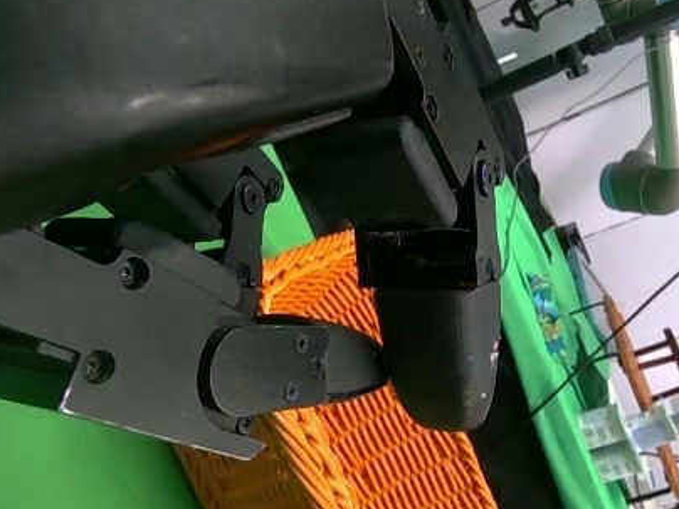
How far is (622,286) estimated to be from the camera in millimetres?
1884

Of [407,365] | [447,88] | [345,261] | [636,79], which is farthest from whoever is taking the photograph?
[636,79]

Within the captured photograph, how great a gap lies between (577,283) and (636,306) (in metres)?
0.524

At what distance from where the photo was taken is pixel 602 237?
186.2 cm

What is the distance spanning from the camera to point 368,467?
0.442 m

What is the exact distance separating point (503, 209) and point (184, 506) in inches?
28.65

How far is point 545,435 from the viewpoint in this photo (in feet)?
2.813

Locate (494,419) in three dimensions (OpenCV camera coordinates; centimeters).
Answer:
(20.8, 22.1, 86.4)

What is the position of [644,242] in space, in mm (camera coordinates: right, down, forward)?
(881, -35, 1832)

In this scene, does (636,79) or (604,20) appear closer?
(604,20)

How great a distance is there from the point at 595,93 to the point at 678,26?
518mm

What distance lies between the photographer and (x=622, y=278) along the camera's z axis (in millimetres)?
1878

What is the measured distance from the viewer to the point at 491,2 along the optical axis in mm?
1735

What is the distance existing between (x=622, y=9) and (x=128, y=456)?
1309mm

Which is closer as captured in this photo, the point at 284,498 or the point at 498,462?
the point at 284,498

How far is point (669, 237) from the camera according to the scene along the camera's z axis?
5.933 feet

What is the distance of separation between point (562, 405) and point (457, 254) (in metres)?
0.793

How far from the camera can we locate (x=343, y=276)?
42.7 cm

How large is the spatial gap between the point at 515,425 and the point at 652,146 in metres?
0.845

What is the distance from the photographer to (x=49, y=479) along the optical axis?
266mm

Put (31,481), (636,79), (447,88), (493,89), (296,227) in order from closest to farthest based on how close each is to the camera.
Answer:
(447,88) < (31,481) < (296,227) < (493,89) < (636,79)

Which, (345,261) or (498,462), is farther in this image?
(498,462)

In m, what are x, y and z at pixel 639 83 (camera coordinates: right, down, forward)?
(0.798, -0.458, 1.696)
